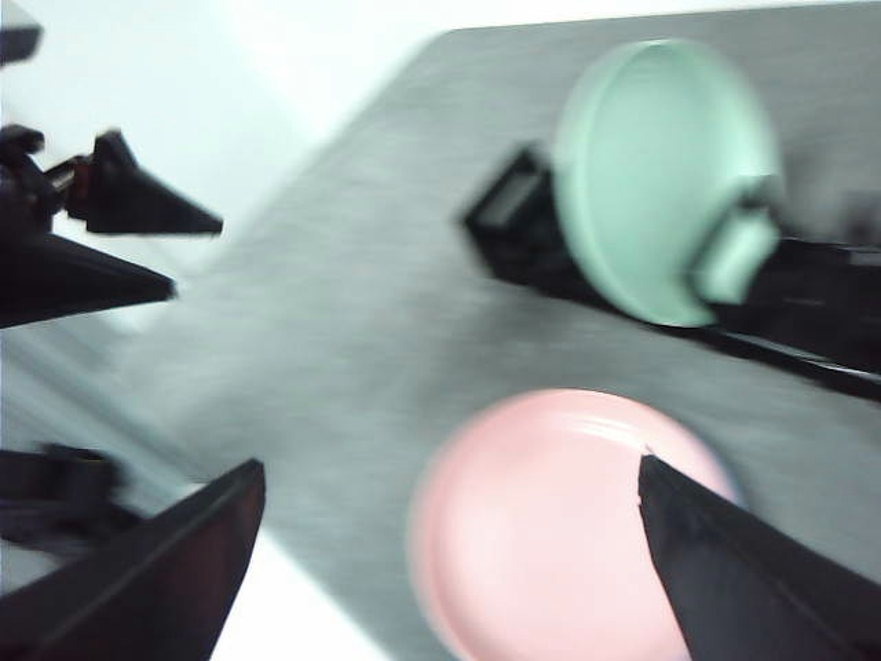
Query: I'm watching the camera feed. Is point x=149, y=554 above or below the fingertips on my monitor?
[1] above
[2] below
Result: 2
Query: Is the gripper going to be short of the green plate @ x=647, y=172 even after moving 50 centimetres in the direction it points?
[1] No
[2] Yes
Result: 1
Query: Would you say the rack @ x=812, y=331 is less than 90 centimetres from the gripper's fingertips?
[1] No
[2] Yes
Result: 2
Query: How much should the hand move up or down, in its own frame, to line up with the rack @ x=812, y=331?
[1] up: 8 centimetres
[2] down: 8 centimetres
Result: 2
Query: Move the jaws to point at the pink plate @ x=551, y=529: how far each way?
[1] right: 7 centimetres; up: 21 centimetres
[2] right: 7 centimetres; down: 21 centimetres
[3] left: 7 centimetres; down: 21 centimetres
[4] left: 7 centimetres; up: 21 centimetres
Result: 2
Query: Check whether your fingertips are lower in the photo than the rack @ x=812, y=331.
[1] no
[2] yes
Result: 2
